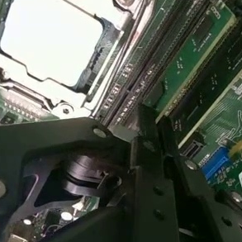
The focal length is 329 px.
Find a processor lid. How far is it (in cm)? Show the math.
Position in the image: (48, 31)
Opposite edges: (7, 14), (88, 61)
Size in pixels = sqrt((88 - 7)^2 + (61 - 14)^2) = 94 px
Real size: about 4.4 cm
Distance = focal length * real size / size in pixels = 329 * 4.4 / 94 = 15.4 cm
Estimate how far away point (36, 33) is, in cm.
15.9
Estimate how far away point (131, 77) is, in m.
0.173
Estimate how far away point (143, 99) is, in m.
0.180
